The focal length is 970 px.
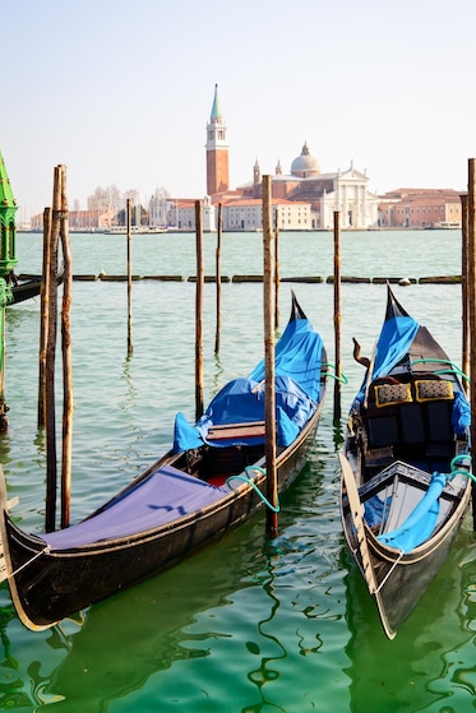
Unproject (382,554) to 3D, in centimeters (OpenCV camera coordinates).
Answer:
(49, 68, 334)

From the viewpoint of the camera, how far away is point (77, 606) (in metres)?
3.65

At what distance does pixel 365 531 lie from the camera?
322 cm

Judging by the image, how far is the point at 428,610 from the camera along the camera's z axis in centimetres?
389

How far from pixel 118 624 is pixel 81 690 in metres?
0.50

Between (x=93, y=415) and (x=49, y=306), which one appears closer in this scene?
(x=49, y=306)

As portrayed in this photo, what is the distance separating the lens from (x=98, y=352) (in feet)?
36.5

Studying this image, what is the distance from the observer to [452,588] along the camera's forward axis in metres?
4.09

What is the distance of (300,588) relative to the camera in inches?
162

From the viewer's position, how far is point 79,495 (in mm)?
5367

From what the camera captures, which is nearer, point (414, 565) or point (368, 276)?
point (414, 565)

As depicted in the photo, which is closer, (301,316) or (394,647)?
(394,647)

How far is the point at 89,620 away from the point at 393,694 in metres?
1.21

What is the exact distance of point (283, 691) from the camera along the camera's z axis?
3256 millimetres

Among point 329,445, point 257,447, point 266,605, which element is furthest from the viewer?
point 329,445

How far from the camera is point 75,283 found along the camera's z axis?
22.4 meters

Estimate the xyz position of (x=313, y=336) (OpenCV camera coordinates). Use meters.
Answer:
(0.58, -0.16, 7.45)

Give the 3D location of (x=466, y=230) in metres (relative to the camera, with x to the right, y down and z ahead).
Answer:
(1.27, -0.70, 5.39)

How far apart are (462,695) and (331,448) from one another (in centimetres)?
328

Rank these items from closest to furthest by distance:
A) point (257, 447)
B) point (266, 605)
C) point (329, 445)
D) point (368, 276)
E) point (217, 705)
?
point (217, 705) < point (266, 605) < point (257, 447) < point (329, 445) < point (368, 276)

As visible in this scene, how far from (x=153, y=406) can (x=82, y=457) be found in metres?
1.77

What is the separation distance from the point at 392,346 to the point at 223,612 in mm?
2761

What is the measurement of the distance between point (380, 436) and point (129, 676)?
2474mm
